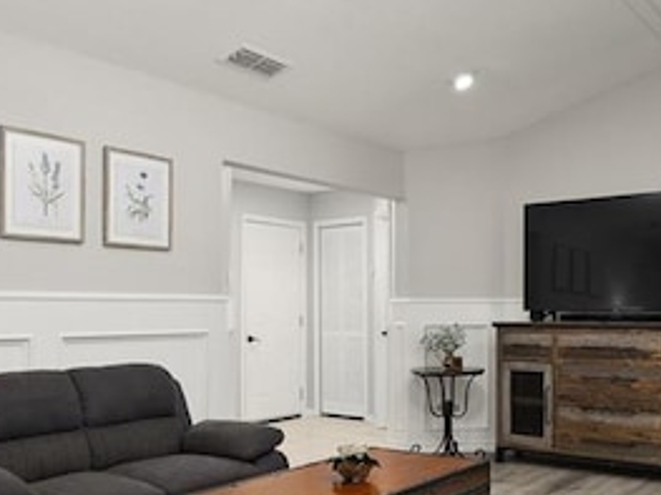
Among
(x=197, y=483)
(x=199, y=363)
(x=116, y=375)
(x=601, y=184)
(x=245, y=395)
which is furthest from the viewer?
(x=245, y=395)

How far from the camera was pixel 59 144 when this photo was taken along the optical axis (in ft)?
13.8

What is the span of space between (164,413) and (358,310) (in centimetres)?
420

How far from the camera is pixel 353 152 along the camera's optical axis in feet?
19.9

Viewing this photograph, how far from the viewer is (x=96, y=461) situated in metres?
3.59

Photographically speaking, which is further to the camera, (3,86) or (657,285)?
(657,285)

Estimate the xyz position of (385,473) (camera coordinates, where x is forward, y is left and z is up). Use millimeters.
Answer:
(2885, -217, -869)

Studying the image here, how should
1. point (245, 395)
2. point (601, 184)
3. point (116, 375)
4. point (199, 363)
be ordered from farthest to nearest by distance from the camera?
point (245, 395) > point (601, 184) > point (199, 363) > point (116, 375)

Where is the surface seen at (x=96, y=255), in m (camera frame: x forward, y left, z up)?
(4.37, 1.25, -0.06)

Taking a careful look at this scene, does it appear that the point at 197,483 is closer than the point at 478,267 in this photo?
Yes

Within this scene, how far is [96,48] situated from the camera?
4.31 m

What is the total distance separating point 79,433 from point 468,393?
138 inches

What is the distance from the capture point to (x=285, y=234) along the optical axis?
826 centimetres

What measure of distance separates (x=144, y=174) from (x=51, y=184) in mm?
562

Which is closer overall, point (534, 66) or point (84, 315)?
point (84, 315)

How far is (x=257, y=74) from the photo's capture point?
4793 mm

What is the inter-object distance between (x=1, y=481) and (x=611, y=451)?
3883mm

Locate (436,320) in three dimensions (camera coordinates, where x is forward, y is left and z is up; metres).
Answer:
(6.40, -0.90, -0.62)

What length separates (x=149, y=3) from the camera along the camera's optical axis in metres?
3.99

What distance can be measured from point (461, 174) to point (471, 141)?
28cm

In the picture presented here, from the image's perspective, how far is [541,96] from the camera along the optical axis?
225 inches

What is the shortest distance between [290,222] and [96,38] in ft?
13.8

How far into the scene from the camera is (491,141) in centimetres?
638
